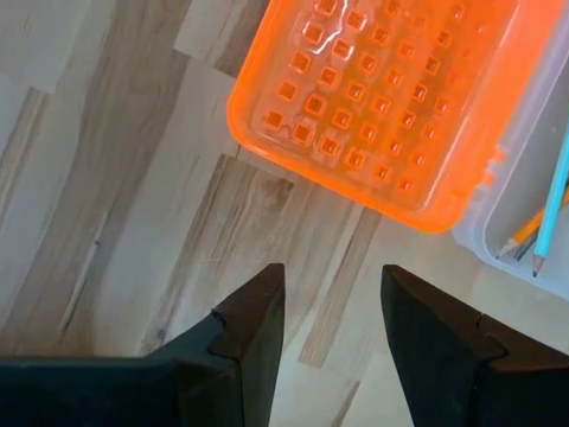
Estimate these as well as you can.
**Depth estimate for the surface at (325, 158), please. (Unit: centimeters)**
Looks like 21.6 centimeters.

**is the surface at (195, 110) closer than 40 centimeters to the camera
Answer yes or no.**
yes

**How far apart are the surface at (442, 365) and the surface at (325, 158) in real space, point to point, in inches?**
The distance is about 6.2 inches.

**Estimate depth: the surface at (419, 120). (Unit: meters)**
The camera is 0.219 meters from the surface at (419, 120).

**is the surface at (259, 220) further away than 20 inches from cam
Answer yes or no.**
no

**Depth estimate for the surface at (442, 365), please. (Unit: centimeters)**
That's 6.9 centimeters.

